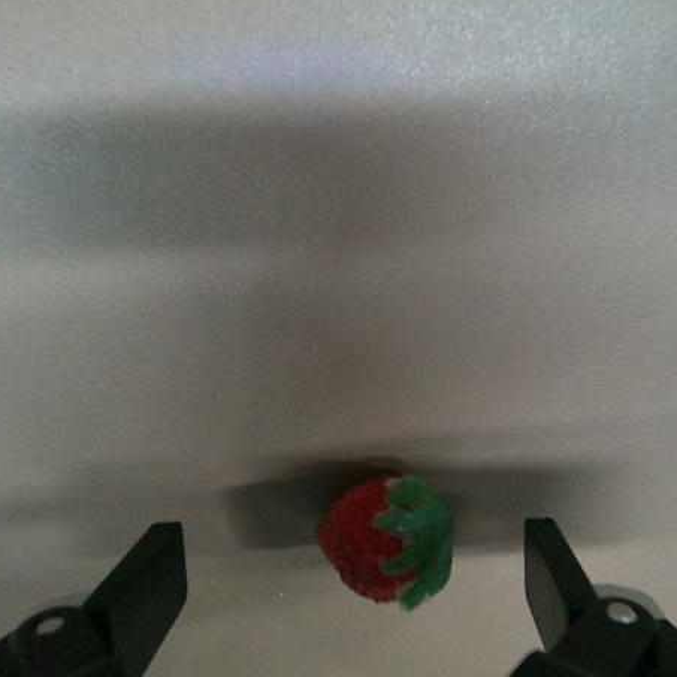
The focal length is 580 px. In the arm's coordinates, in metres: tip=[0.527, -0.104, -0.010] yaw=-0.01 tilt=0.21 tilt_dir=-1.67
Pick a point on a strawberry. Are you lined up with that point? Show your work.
Strawberry: at (377, 540)
Spot straight below the gripper: (355, 531)
Gap right in the image ≈ 0.007 m
Gap up in the image ≈ 0.012 m
Image right, in the arm's axes = (cos(yaw), sin(yaw)) = (cos(-0.01), sin(-0.01)) = (1.000, -0.010)
Image up, in the arm's axes = (-sin(yaw), cos(yaw)) = (0.010, 1.000)
Move = gap right × image right + gap up × image up = 0.007 × (1.000, -0.010) + 0.012 × (0.010, 1.000) = (0.007, 0.012) m
New position = tip + move = (0.527, -0.104) + (0.007, 0.012) = (0.534, -0.092) m
Distance to move = √(0.007² + 0.012²) = 0.014 m
Lined up (within 0.02 m)? 0.014 < 0.02, so yes
